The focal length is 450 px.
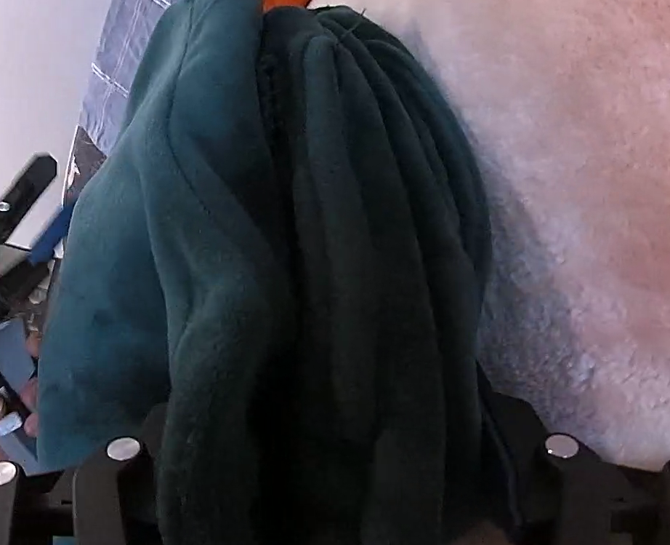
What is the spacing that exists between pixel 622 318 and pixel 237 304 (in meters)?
0.080

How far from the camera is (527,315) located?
0.348ft

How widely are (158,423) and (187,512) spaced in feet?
0.091

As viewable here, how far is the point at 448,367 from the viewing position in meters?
0.093

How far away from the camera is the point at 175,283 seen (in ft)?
0.319

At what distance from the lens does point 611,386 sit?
0.262ft

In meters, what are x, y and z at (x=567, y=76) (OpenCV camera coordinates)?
(0.061, -0.050, 0.097)

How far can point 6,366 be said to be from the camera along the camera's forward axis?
0.707ft

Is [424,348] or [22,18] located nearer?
[424,348]

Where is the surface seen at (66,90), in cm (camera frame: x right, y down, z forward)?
(-95.0, -62.0, 126.8)

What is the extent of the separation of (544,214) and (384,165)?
0.142ft

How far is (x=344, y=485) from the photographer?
8.1 cm

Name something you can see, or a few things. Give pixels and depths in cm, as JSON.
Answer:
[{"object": "fleece", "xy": [294, 283], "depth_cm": 9.4}]

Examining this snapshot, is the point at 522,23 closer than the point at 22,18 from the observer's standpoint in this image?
Yes

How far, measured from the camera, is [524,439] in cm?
8.3

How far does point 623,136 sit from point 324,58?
0.286 ft

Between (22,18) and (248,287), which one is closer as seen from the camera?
(248,287)

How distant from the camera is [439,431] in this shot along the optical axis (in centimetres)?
8.2
